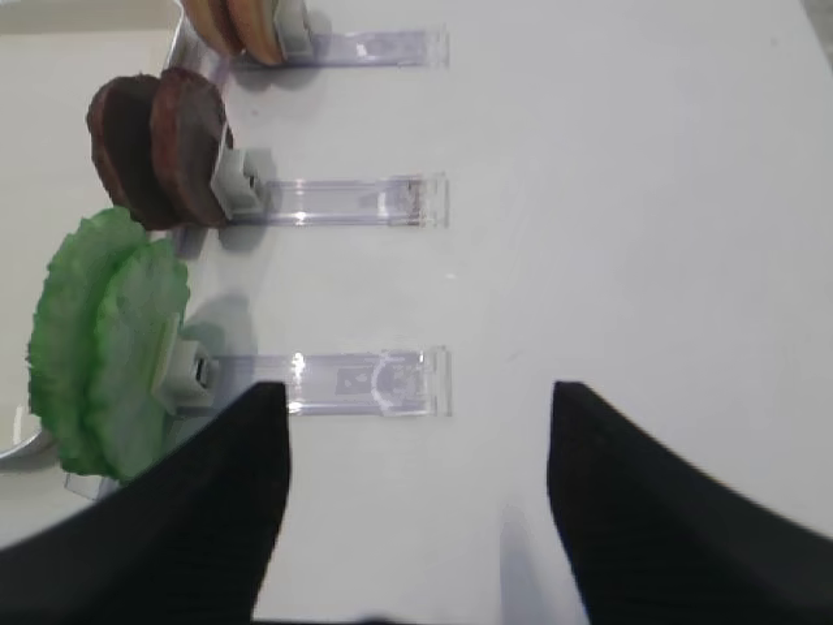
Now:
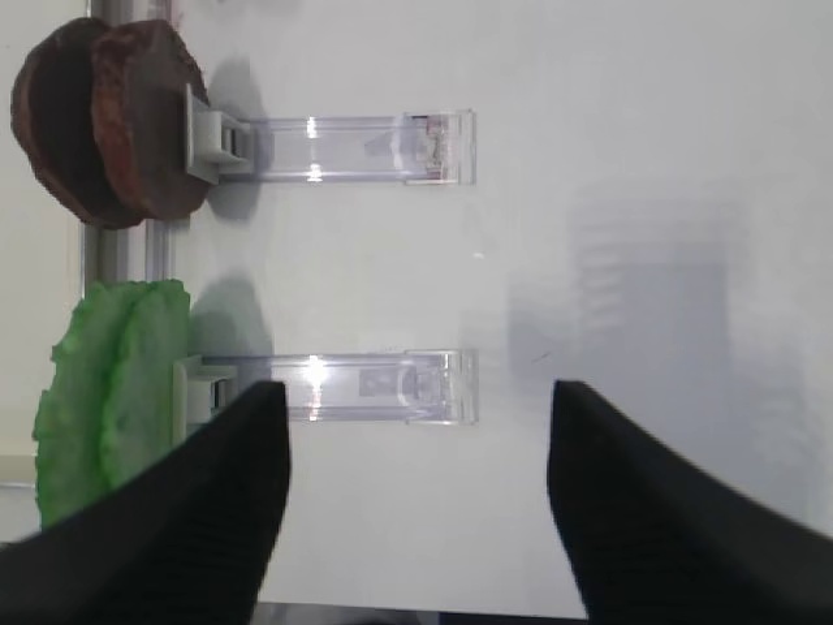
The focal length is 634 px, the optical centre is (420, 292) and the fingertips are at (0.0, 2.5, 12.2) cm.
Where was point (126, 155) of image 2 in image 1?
[172, 132]
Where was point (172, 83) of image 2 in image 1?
[211, 127]
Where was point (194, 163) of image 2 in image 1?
[217, 184]
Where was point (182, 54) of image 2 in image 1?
[221, 112]
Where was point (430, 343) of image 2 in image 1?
[405, 344]
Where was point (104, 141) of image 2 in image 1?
[156, 123]
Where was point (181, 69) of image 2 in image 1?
[219, 122]
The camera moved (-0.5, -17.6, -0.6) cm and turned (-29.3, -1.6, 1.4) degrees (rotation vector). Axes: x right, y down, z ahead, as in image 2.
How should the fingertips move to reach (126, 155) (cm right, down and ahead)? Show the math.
Match in image 1: (172, 132)
Lens distortion: small
Corrected for the turn = (172, 132) rotated by (29.3, 1.6, -1.4) degrees = (105, -294)
Parallax in y = -294 - 155 = -449 px
Pixels from centre = -294 - 292 = -586 px
Depth = (focal length * move down - pixels from centre * move ahead) / parallax = (634 * (-17.6) - (-586) * (-0.6)) / (-449) = (-11158.4 - 351.6) / (-449) = -11510 / (-449) = 25.6 cm
Right of the camera ~ -11.7 cm
Down from the camera ~ -5.5 cm
From the fingertips = (right, down, depth) - fingertips = (-11.7, -5.5, 25.6) - (0.0, 2.5, 12.2) = (-11.7, -8.0, 13.4) cm
Would closing now pinch that exact spot? no
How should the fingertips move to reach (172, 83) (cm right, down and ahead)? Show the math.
Match in image 1: (211, 127)
Lens distortion: small
Corrected for the turn = (211, 127) rotated by (29.3, 1.6, -1.4) degrees = (154, -305)
Parallax in y = -305 - 83 = -388 px
Pixels from centre = -305 - 292 = -597 px
Depth = (focal length * move down - pixels from centre * move ahead) / parallax = (634 * (-17.6) - (-597) * (-0.6)) / (-388) = (-11158.4 - 358.2) / (-388) = -11516.6 / (-388) = 29.7 cm
Right of the camera ~ -11.5 cm
Down from the camera ~ -9.6 cm
From the fingertips = (right, down, depth) - fingertips = (-11.5, -9.6, 29.7) - (0.0, 2.5, 12.2) = (-11.5, -12.1, 17.5) cm
Would closing now pinch that exact spot? no
